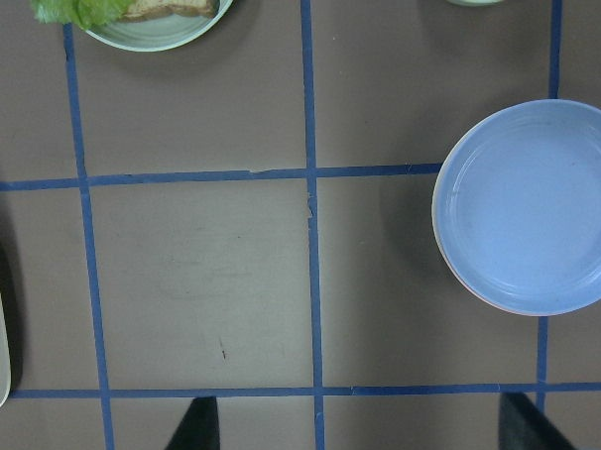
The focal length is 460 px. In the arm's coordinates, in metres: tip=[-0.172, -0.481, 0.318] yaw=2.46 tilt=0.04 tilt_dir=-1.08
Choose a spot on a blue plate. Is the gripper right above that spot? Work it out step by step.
Blue plate: pixel (534, 200)
Where the gripper would land: (344, 263)
Error right in the image ~ 0.192 m
Error up in the image ~ 0.062 m
Image right, in the arm's axes = (cos(yaw), sin(yaw)) = (cos(2.46), sin(2.46)) = (-0.777, 0.630)
Image up, in the arm's axes = (-sin(yaw), cos(yaw)) = (-0.630, -0.777)
Move = error right * image right + error up * image up = 0.192 * (-0.777, 0.630) + 0.062 * (-0.630, -0.777) = (-0.188, 0.073) m
Goal = tip + move = (-0.172, -0.481) + (-0.188, 0.073) = (-0.360, -0.408) m
Distance to move = sqrt((-0.188)**2 + 0.073**2) = 0.202 m
Lined up (within 0.02 m)? 0.202 >= 0.02, so no
